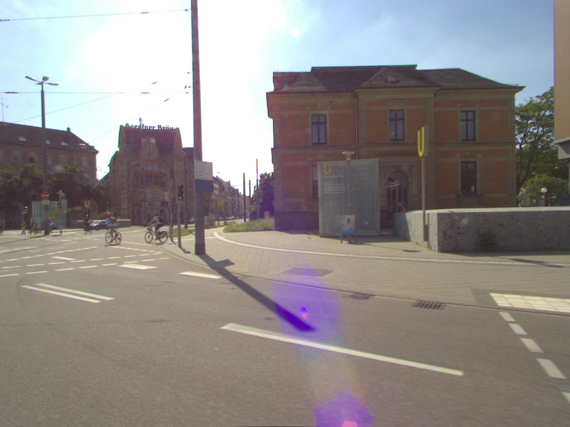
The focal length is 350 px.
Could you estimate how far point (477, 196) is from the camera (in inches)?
1146

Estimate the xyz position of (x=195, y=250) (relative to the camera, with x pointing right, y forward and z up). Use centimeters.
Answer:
(-418, 1620, -166)

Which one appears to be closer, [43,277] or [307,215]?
[43,277]

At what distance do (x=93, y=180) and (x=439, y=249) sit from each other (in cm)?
7821

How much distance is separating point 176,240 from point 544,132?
56.9 m

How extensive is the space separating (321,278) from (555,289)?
4.81 metres

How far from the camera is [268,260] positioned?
11.9 m

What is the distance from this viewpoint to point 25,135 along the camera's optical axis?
67.4m

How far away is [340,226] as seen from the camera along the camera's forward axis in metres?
20.2

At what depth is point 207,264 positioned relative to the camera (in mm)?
11678

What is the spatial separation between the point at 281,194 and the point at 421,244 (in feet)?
52.2

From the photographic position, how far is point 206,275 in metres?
9.54

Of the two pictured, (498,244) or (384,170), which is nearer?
(498,244)

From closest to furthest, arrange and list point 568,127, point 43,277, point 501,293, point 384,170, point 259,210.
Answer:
point 501,293 < point 43,277 < point 384,170 < point 568,127 < point 259,210

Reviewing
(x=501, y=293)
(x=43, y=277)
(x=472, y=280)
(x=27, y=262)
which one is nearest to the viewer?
(x=501, y=293)

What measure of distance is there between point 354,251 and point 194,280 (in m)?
6.81

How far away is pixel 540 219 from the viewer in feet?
39.1

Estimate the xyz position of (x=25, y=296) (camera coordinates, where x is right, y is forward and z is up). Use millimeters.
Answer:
(-5170, 6791, -1588)

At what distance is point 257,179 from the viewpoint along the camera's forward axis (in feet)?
241

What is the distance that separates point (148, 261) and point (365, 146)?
2052 cm

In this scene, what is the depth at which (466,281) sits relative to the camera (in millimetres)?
7924

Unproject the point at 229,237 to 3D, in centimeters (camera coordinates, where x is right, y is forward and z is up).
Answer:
(-362, 2283, -152)

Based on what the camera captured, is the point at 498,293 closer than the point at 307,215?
Yes
